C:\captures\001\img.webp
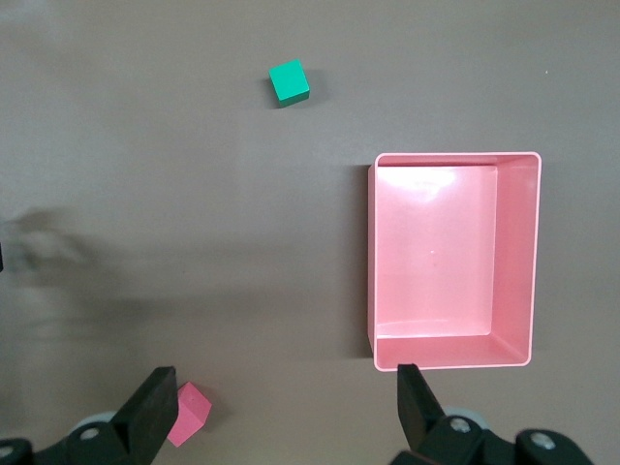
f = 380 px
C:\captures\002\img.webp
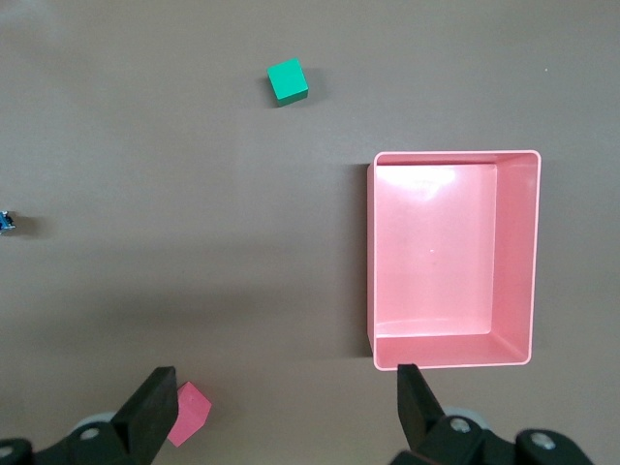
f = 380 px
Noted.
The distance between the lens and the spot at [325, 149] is 616 millimeters.
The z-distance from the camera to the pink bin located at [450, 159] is 583 millimeters.
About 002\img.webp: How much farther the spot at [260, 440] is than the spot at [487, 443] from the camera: 572 millimeters.
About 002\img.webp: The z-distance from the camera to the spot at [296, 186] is 621 millimeters.
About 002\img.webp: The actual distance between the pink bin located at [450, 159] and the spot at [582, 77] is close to 274 millimeters.
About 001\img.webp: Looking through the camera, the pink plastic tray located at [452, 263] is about 646 millimeters away.
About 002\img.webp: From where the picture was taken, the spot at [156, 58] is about 588 millimeters away.
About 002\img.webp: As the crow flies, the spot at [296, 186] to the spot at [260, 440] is 459 millimeters.
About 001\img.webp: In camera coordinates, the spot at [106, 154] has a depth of 604 millimeters.
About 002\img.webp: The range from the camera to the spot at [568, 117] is 622 millimeters.
